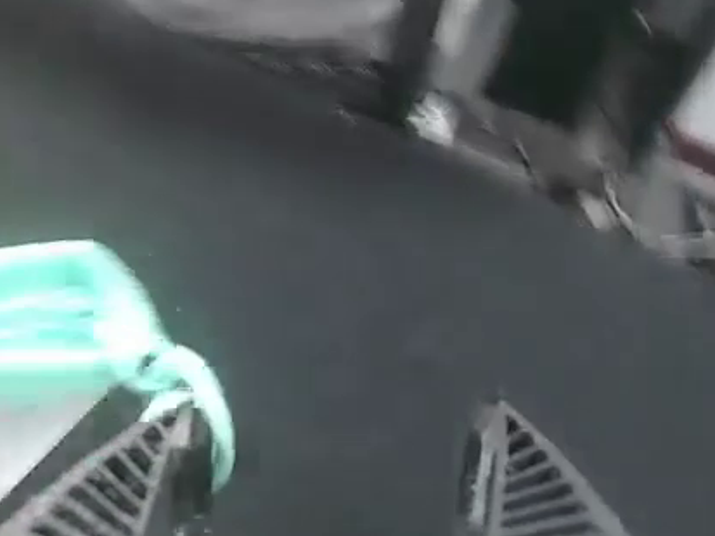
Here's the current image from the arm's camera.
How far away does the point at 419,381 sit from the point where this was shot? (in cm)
Roughly 36.4 centimeters
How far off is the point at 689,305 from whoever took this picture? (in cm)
Roughly 42.3 centimeters
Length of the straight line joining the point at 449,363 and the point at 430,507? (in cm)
Roughly 7.2 centimeters
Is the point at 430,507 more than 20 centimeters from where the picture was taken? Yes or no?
Yes
